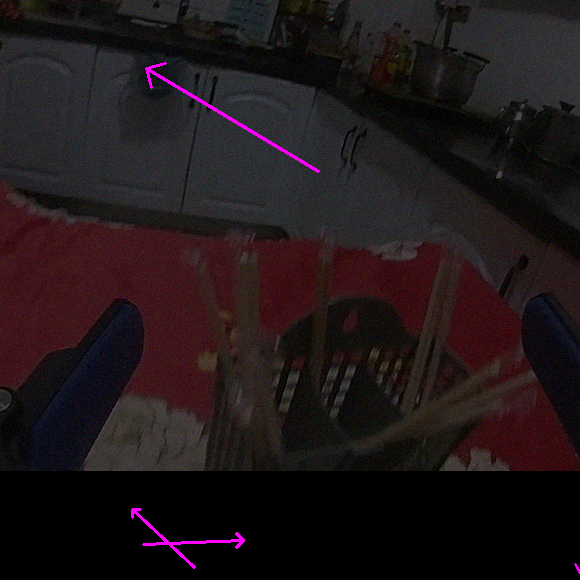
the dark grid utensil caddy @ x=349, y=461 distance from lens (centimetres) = 25.2
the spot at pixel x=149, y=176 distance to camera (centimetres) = 168.6
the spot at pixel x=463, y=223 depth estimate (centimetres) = 83.7
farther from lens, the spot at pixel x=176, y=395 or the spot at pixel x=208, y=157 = spot at pixel x=208, y=157
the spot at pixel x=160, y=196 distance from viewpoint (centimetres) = 173.9
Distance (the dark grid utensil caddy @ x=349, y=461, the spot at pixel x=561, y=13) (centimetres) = 151.1
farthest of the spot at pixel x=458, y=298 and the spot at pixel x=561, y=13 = spot at pixel x=561, y=13
